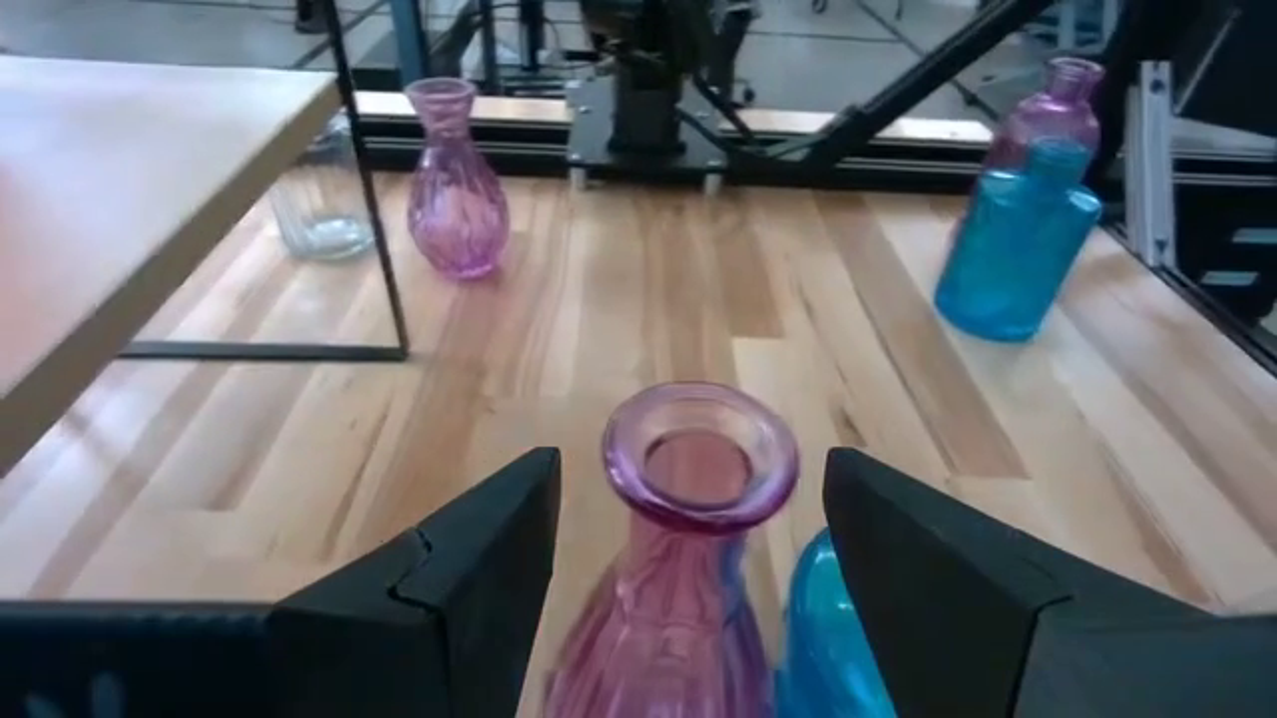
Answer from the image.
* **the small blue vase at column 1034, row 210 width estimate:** 0.062 meters.
